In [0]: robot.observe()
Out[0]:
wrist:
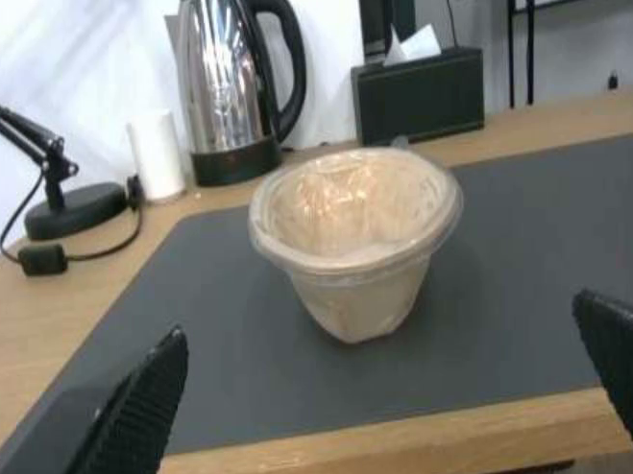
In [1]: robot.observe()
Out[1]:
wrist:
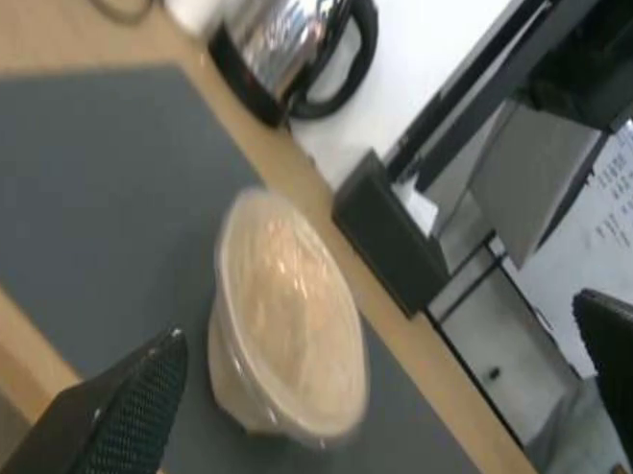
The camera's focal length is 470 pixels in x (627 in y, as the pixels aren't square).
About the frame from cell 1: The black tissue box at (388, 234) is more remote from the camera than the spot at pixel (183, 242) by 36.9 cm.
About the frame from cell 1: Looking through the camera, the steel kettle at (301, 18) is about 69.3 cm away.
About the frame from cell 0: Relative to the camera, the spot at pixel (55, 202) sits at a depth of 71.4 cm.
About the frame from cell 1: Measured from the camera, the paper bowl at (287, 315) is 41.2 cm away.
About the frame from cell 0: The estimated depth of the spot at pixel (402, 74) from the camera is 72.0 cm.
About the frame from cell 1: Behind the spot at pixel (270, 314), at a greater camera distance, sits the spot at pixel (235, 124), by 26.7 cm.
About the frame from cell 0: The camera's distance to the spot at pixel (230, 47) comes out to 71.1 cm.
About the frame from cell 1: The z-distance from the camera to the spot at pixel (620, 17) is 83.4 cm.
